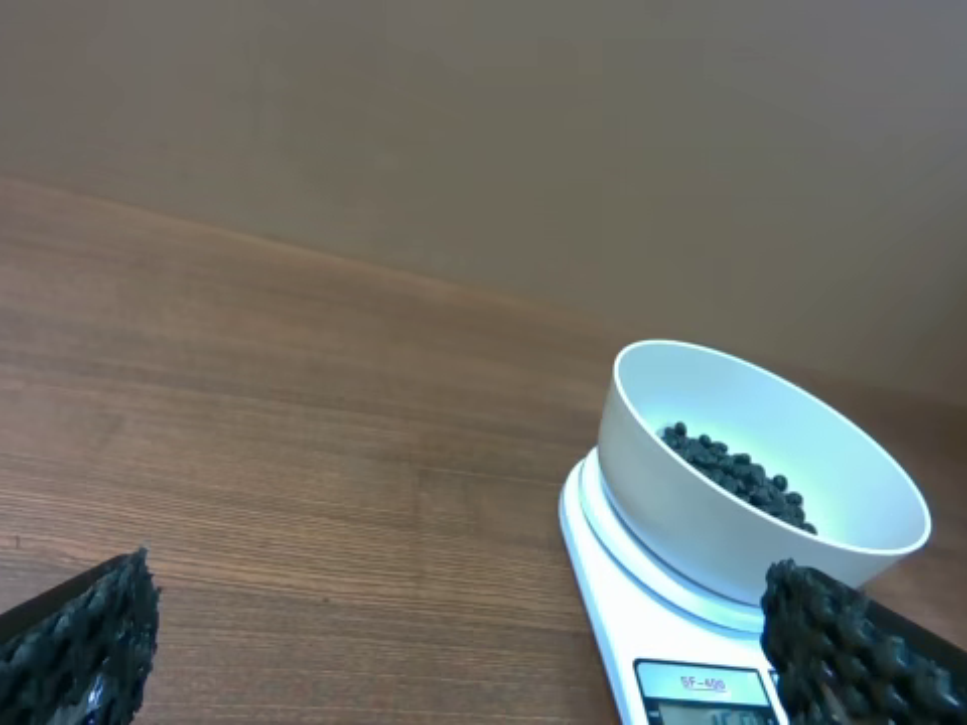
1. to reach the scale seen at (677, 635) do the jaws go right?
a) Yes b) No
a) Yes
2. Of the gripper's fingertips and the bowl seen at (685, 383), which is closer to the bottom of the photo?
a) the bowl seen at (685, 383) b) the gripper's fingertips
b) the gripper's fingertips
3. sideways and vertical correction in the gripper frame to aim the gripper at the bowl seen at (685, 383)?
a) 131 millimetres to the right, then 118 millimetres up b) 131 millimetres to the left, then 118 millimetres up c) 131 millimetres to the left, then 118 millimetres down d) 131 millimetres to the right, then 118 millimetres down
d) 131 millimetres to the right, then 118 millimetres down
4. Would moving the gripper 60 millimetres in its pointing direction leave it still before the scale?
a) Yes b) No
a) Yes
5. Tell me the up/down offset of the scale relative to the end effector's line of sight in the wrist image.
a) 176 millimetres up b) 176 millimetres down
b) 176 millimetres down
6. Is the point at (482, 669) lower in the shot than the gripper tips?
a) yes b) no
a) yes
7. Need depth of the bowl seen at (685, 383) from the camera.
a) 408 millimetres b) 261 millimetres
a) 408 millimetres
